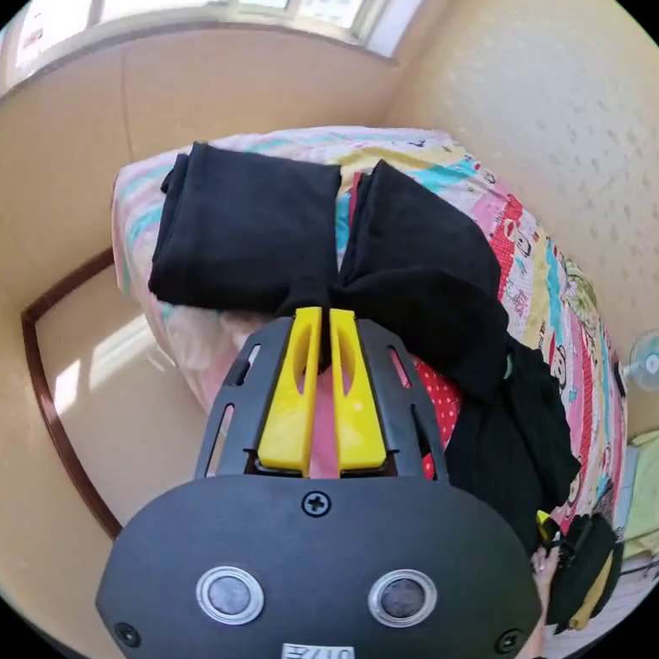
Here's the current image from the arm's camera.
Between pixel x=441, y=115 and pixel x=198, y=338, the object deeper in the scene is pixel x=441, y=115.
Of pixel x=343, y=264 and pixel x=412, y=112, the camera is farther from pixel x=412, y=112.
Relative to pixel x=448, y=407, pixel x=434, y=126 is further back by 39 in.
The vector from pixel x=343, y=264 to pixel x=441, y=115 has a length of 81 in.
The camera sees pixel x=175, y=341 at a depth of 14 in.
